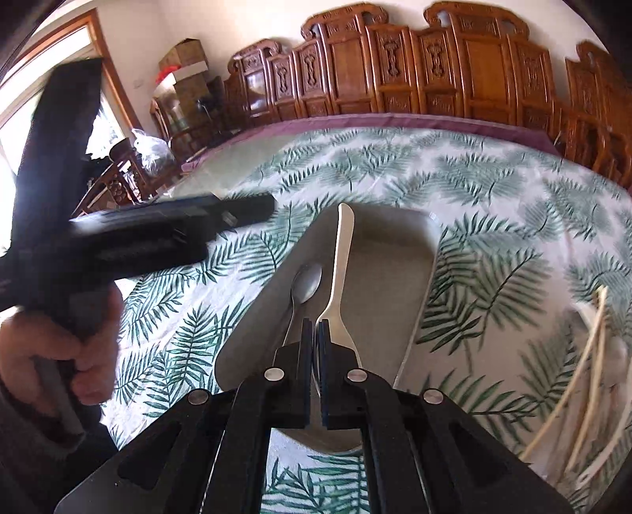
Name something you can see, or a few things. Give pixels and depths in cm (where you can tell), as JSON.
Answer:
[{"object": "pale fork", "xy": [342, 269]}, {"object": "tray", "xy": [387, 257], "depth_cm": 24.7}, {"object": "chopsticks", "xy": [589, 344]}, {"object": "metal spoon", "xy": [307, 282], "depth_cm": 23.4}]

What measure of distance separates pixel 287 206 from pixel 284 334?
22.2 centimetres

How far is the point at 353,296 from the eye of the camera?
0.228 meters

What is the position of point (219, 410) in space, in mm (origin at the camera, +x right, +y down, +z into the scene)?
(-32, 47, 66)

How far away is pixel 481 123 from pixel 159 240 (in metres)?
1.163

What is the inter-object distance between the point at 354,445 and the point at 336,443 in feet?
0.045

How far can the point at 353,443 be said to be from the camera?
141 mm

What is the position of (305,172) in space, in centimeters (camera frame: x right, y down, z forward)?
(-1.8, -18.4, 44.8)

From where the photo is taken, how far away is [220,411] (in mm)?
66

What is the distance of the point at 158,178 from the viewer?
1392 mm

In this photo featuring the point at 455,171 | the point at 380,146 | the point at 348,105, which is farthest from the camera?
the point at 348,105

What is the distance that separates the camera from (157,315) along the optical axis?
11.36 inches

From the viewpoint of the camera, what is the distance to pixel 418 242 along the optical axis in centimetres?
22.7

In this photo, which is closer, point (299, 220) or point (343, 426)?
point (343, 426)

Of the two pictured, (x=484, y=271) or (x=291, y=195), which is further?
(x=291, y=195)

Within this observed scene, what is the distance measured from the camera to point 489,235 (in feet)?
0.755

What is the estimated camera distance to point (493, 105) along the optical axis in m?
0.676

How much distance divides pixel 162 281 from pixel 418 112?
121.8 centimetres
